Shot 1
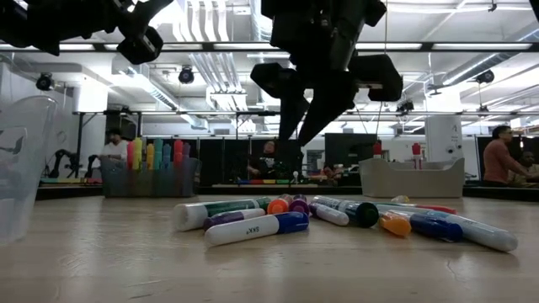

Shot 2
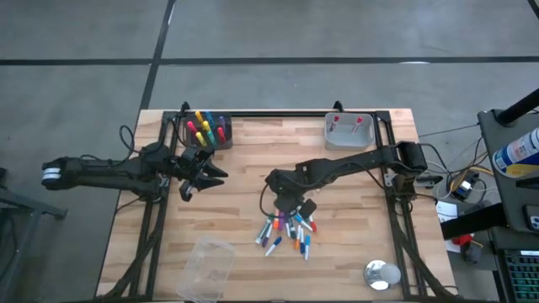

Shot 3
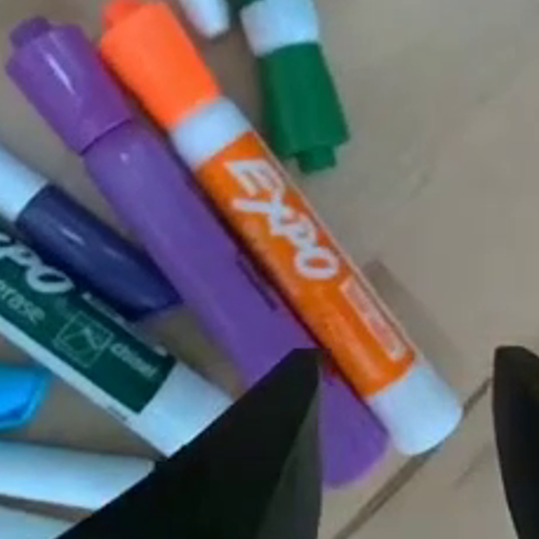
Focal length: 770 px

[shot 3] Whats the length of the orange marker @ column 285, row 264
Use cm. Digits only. 12
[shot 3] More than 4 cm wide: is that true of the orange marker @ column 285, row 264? no
